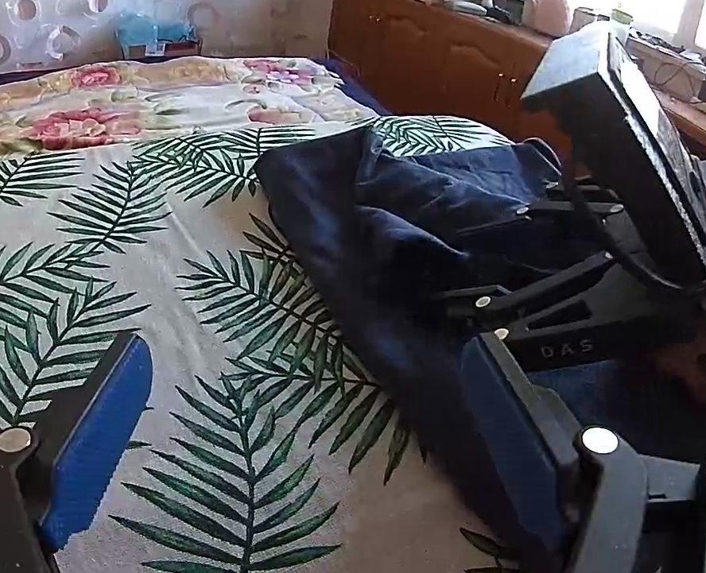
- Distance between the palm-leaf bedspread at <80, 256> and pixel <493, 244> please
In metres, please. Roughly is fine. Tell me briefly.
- Approximately 0.21 m.
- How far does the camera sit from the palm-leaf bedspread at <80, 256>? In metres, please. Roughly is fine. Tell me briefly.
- 0.23 m or so.
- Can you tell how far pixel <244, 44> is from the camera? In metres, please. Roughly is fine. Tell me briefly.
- I'd estimate 1.87 m.
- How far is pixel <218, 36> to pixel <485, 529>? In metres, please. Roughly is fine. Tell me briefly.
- roughly 2.06 m
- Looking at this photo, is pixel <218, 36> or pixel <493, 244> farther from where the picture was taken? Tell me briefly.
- It's pixel <218, 36>.
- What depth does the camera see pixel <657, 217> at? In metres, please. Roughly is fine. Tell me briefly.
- I'd say 0.13 m.
